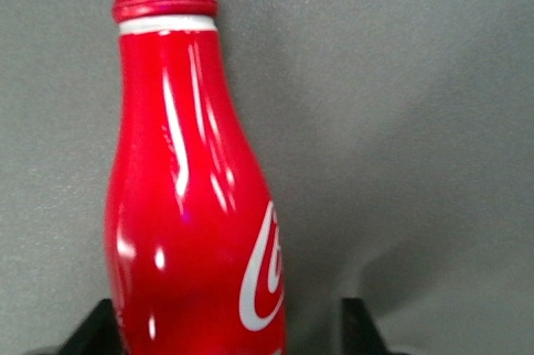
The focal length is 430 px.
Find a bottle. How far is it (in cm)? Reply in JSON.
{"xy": [195, 260], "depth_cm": 10.5}
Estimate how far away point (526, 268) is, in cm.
14.5
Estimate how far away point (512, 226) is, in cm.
14.2
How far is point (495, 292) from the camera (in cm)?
14.7
